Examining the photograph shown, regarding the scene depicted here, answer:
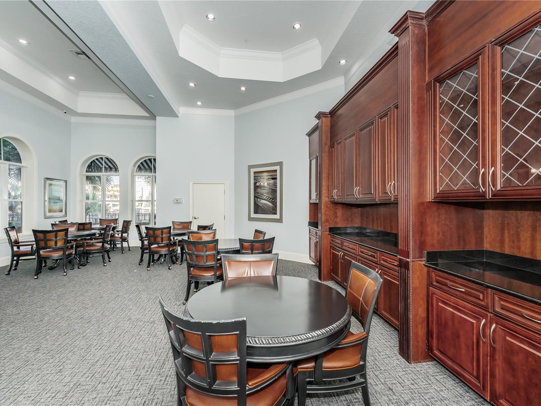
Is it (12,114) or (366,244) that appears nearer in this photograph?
(366,244)

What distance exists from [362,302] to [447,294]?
0.80 meters

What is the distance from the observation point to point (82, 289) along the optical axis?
4632 mm

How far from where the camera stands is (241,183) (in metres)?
7.78

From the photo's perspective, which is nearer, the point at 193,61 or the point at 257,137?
the point at 193,61

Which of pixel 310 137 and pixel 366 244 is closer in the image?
pixel 366 244

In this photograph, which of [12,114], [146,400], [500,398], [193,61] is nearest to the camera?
[500,398]

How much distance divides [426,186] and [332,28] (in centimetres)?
373

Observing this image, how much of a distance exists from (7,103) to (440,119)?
866 cm

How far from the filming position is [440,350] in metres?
2.19

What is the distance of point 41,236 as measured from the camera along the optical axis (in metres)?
5.28

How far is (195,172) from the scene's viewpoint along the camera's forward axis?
25.7 ft

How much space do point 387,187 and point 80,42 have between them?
5129 millimetres

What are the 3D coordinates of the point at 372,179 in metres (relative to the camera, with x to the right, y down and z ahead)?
(1.31, -0.29, 3.39)

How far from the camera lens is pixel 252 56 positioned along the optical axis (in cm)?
583

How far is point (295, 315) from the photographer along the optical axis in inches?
62.0

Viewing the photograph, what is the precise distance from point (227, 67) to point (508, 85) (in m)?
5.21

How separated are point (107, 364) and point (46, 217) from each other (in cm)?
709

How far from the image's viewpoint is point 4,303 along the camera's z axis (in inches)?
158

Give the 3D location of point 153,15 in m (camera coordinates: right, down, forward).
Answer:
(-1.72, -2.78, 4.06)

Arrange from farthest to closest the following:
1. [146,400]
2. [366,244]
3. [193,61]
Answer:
1. [193,61]
2. [366,244]
3. [146,400]

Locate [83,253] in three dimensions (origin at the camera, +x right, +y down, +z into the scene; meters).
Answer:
(-4.20, 1.14, 6.24)

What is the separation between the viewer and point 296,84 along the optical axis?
618cm
